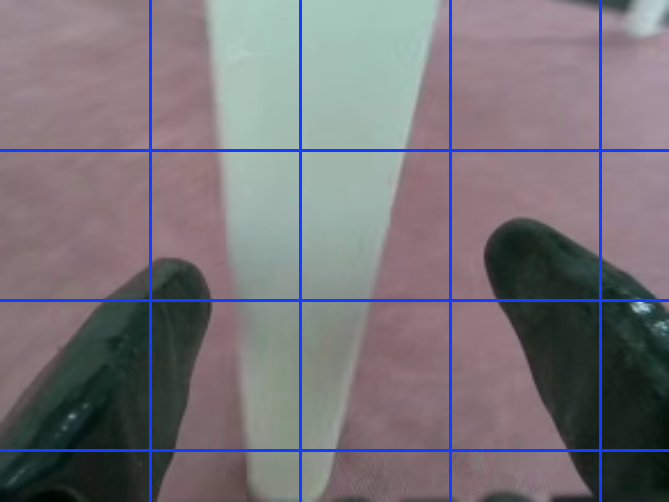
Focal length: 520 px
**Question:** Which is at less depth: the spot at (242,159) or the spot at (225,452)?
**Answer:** the spot at (242,159)

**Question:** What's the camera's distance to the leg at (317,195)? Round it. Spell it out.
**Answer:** three inches

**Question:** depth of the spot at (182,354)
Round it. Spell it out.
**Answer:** three inches

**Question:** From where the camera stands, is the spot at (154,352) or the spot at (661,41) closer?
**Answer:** the spot at (154,352)

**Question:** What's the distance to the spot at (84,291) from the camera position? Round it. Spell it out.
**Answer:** eight inches

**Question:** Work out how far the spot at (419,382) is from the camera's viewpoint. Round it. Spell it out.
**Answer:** seven inches

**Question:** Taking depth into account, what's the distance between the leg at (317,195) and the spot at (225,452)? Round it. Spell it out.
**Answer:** four inches

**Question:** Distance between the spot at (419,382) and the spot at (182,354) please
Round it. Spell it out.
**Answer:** five inches

